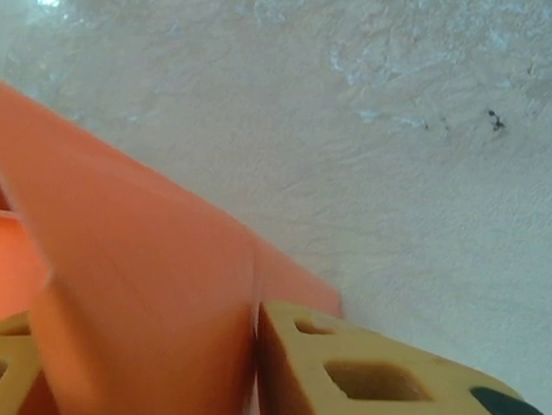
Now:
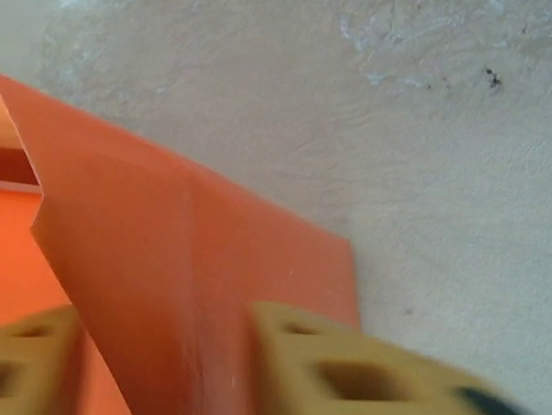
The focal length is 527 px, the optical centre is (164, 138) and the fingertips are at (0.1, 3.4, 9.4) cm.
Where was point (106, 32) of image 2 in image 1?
[75, 53]
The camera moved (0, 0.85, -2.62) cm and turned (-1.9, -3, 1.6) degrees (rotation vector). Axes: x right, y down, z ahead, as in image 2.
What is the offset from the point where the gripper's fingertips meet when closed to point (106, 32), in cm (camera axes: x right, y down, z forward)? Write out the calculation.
Match in image 1: (75, 53)
Lens distortion: small
Without the rotation = (75, 53) rotated by (1.9, 3, -1.6) degrees = (100, 38)
Shift in x = 100 − 106 = -6 px, too small to triangulate
Depth ≈ 32.9 cm
Right of the camera = (x − centre x) × depth / focal length = (106 − 164) × 32.9 / 527 = -3.6 cm
Down from the camera = (y − centre y) × depth / focal length = (32 − 138) × 32.9 / 527 = -6.6 cm
From the fingertips = (right, down, depth) − fingertips = (-3.6, -6.6, 32.9) − (0.1, 3.4, 9.4) = (-3.7, -10.0, 23.5) cm
Would the fingertips close on that exact spot? no
